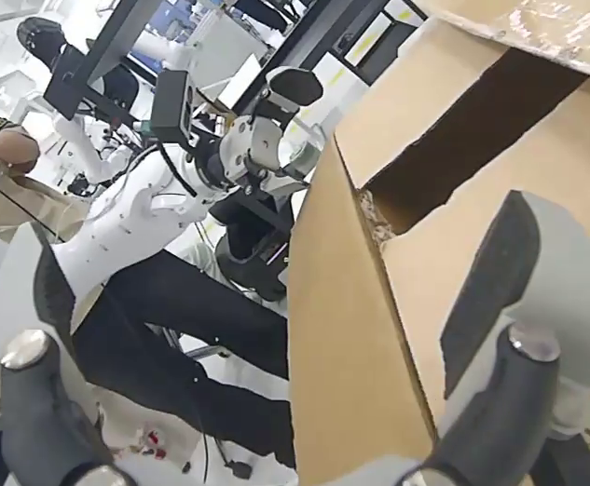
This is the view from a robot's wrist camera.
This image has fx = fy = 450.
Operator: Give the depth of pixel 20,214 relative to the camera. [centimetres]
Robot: 93.4
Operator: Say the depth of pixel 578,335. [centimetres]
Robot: 7.9
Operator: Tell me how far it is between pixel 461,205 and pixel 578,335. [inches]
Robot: 6.0
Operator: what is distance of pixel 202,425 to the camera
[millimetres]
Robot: 1174
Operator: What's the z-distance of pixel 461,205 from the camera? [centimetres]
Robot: 22.4
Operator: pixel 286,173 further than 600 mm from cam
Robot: No
